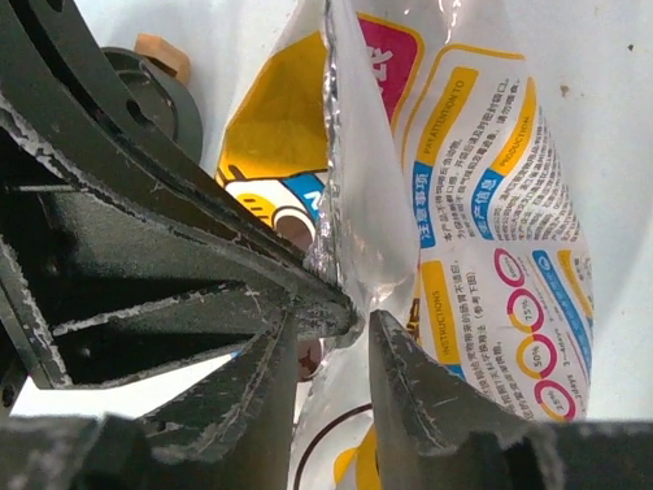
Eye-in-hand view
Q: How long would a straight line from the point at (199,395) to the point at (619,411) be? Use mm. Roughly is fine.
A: 344 millimetres
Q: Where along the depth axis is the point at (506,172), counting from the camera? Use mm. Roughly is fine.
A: 219 millimetres
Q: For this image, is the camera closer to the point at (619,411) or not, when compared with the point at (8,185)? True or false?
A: false
